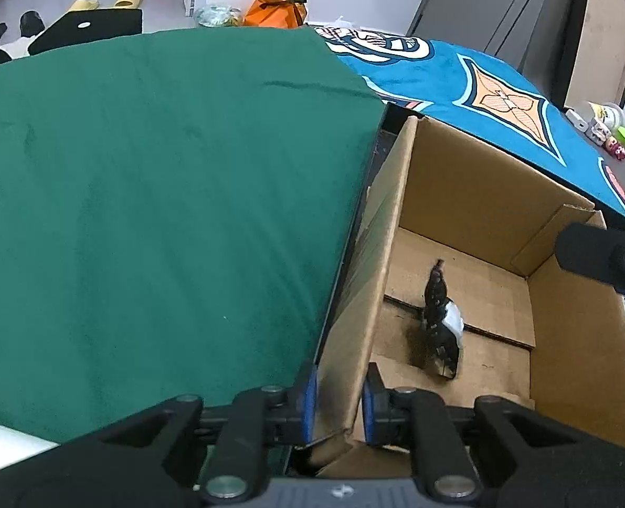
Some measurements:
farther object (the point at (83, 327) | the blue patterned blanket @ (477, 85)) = the blue patterned blanket @ (477, 85)
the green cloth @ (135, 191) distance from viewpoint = 0.27m
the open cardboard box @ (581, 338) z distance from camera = 0.20m
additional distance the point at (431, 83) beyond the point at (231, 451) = 0.40m
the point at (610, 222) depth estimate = 0.36m
